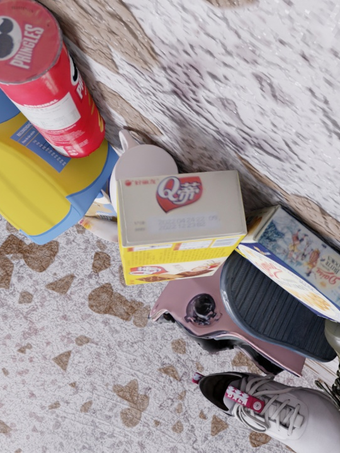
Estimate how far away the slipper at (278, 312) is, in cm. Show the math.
Edge pixels: (221, 272), (334, 359)
Real size parallel to the image plane ~ 18.3 cm
Apparent size = sqrt((334 - 221)**2 + (359 - 272)**2) = 143 px
Focal length ~ 580 px
Depth = focal length * real size / apparent size = 580 * 18.3 / 143 = 74.2 cm
